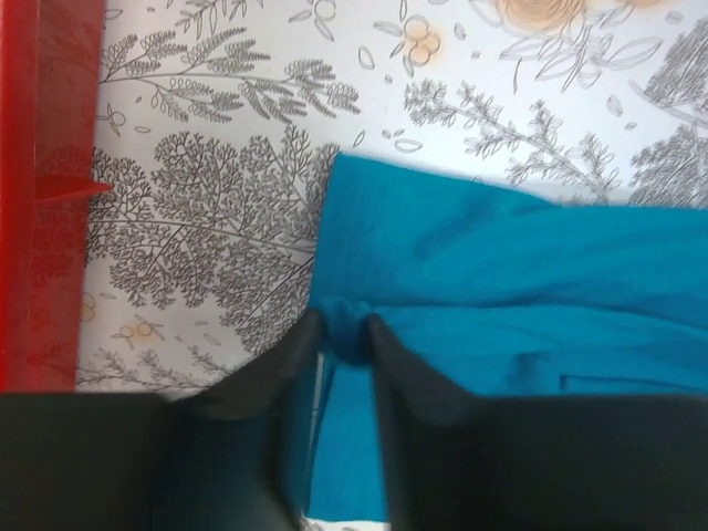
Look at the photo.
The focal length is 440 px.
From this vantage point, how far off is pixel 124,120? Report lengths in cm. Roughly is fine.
18

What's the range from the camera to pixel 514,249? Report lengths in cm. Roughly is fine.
18

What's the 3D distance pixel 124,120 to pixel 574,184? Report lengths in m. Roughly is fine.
0.20

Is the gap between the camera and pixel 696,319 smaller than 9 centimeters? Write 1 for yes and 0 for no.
0

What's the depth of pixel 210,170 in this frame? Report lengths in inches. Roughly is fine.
7

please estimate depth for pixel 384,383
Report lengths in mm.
85

